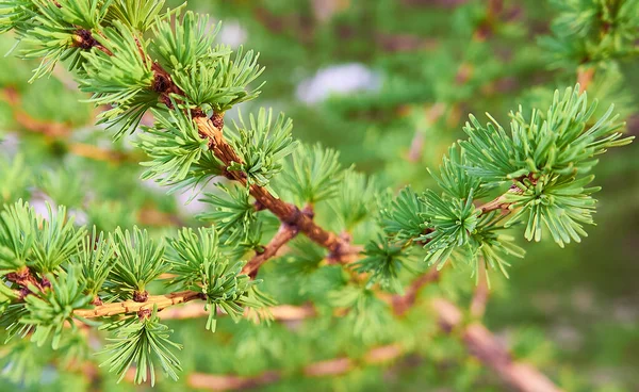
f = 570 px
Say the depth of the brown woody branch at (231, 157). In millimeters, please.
About 244 millimeters.
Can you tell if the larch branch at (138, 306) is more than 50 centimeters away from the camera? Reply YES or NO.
NO
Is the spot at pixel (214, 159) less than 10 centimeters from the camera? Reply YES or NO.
NO
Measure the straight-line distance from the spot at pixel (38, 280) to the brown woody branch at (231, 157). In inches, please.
3.6 inches
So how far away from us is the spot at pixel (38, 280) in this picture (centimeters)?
22.6 centimeters, roughly.
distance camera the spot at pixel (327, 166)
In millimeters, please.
About 314 millimeters.
